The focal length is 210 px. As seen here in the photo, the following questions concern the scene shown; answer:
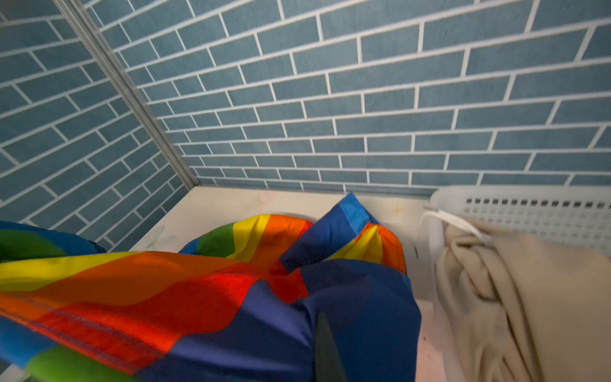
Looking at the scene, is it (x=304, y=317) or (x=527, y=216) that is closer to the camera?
(x=304, y=317)

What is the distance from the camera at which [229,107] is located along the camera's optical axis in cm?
52.9

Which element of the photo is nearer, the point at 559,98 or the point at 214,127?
the point at 559,98

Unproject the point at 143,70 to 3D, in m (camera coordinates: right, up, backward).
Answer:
(-0.426, 0.303, -0.549)

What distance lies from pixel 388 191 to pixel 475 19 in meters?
0.318

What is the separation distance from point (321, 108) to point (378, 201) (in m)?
0.229

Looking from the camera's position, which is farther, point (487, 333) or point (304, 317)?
point (487, 333)

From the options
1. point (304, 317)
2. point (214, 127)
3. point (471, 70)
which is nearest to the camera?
point (304, 317)

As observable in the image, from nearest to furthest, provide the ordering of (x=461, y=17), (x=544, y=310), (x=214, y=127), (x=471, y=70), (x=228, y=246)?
1. (x=544, y=310)
2. (x=461, y=17)
3. (x=471, y=70)
4. (x=228, y=246)
5. (x=214, y=127)

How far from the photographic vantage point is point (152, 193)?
66.9 cm

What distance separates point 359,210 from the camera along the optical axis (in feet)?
1.338

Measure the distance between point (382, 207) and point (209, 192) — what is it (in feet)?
1.743

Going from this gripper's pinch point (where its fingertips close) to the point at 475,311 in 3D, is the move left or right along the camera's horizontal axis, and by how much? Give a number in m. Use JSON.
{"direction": "right", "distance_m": 0.138}

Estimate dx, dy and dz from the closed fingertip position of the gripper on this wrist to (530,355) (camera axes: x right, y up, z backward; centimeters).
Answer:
(16.0, -5.6, -5.9)

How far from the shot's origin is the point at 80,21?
492mm

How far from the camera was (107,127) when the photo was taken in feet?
1.850

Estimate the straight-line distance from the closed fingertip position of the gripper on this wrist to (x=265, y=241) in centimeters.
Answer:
36.6

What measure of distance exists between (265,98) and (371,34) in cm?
24.5

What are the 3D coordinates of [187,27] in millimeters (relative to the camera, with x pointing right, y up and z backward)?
(-247, 322, -435)

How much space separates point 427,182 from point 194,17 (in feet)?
1.867

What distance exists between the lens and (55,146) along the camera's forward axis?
0.484 m

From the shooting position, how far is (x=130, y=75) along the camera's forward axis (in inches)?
22.55

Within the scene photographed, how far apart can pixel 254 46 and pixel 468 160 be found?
0.455m

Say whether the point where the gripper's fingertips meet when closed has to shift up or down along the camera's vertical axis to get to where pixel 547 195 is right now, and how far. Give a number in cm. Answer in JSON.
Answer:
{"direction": "up", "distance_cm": 5.3}

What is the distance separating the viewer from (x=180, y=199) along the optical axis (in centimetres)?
74.8

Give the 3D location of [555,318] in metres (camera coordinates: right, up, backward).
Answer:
(0.179, -0.083, -0.155)

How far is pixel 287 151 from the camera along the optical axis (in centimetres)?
55.5
